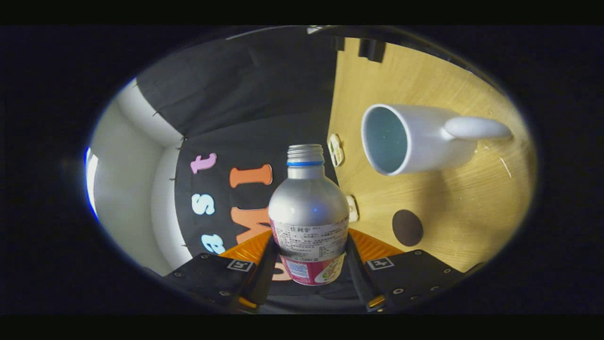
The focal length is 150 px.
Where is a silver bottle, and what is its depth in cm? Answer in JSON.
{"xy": [309, 212], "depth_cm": 9.6}
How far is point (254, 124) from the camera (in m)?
1.013
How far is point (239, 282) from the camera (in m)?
0.055
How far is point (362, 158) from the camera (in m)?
0.418
